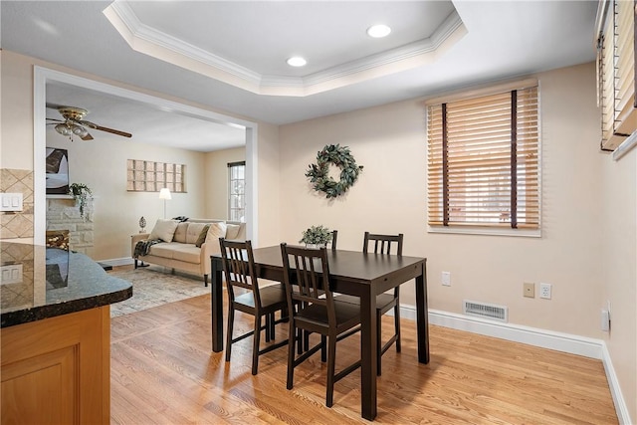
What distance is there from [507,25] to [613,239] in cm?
146

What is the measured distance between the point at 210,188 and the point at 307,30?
610 centimetres

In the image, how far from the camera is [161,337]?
3.07 m

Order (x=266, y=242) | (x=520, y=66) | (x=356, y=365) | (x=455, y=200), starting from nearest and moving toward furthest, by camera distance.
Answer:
(x=356, y=365), (x=520, y=66), (x=455, y=200), (x=266, y=242)

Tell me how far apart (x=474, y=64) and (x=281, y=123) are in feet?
8.24

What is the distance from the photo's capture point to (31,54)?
2475 mm

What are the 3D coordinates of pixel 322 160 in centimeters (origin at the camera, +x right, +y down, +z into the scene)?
(5, -61, 413)

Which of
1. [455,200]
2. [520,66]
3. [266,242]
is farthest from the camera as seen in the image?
[266,242]

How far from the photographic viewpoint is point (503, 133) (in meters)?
2.99

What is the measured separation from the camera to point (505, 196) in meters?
2.99

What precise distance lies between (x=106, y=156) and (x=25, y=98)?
4.37 m

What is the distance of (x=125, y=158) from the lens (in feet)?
22.0

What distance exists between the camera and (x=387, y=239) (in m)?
2.96

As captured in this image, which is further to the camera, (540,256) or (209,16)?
(540,256)

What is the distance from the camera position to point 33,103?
8.21ft

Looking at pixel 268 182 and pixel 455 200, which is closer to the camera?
pixel 455 200

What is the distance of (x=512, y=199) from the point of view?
2.95m

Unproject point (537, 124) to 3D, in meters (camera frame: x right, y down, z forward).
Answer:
(1.79, -0.71, 2.84)

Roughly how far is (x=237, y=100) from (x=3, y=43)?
5.85 feet

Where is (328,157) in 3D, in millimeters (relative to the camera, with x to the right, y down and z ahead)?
(123, -642, 4082)

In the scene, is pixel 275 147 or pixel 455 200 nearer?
pixel 455 200

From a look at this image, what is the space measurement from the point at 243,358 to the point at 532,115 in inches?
119

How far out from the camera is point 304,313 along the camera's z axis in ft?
7.47
